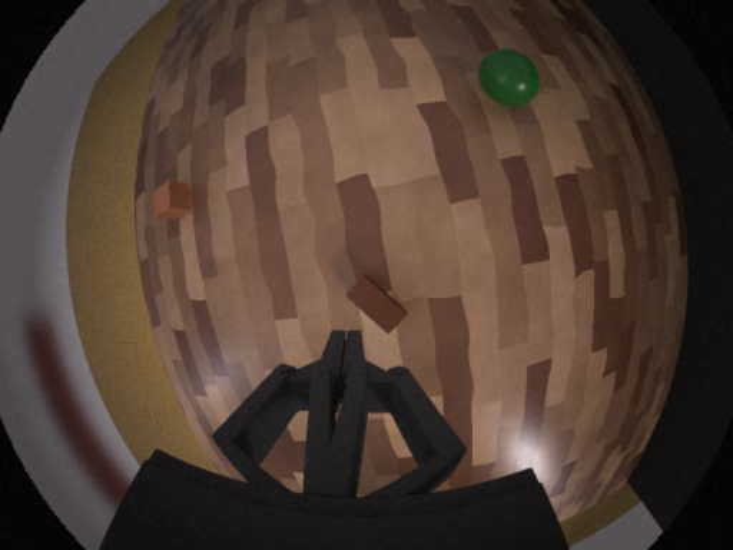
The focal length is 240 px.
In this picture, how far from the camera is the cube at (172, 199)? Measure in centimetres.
19.5 centimetres
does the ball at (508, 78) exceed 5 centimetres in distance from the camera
yep
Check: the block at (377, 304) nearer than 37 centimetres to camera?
yep
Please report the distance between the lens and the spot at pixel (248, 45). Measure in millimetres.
193 millimetres
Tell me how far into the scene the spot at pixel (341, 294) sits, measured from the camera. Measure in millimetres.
206 millimetres
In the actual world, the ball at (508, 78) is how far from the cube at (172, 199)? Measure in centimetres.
33.3 centimetres
